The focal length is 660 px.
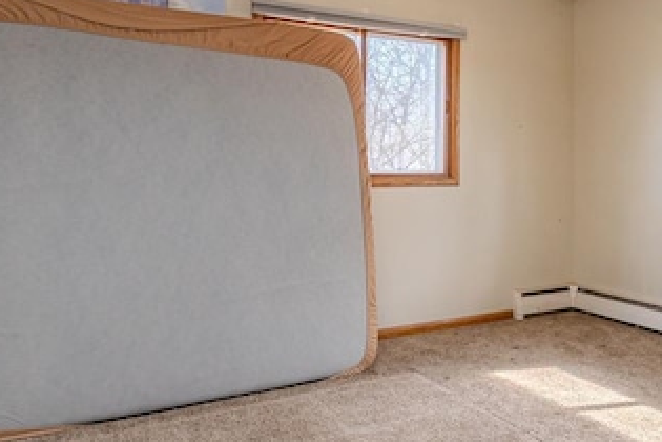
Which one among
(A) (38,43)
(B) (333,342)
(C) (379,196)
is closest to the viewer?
(A) (38,43)

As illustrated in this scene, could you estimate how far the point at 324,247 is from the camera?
372cm

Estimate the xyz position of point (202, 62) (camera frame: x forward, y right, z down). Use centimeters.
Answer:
(343, -63, -81)

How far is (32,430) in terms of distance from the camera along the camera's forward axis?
10.2ft

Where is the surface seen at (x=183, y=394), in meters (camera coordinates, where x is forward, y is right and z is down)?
(3.38, -0.67, 0.81)

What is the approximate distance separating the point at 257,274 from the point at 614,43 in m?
3.15

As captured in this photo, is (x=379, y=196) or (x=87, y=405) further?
(x=379, y=196)

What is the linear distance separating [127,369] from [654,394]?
2.54 meters

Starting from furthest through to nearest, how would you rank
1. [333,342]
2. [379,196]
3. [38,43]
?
[379,196]
[333,342]
[38,43]

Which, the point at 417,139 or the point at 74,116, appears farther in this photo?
the point at 417,139

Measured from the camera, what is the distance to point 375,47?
4.41m

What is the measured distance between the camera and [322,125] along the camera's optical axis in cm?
373

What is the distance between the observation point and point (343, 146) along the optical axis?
379 centimetres

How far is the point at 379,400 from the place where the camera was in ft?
10.9

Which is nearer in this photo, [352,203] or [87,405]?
[87,405]

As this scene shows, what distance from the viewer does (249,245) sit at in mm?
3515

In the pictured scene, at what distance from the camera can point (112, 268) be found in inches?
127

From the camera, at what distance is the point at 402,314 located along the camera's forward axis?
4562 mm

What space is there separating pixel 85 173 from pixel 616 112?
3.58 metres

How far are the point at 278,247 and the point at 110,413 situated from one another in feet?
3.47

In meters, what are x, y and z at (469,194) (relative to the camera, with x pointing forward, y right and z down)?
(4.71, 1.03, -0.20)

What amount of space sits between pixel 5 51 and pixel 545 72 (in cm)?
361

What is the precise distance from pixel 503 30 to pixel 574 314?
2253mm
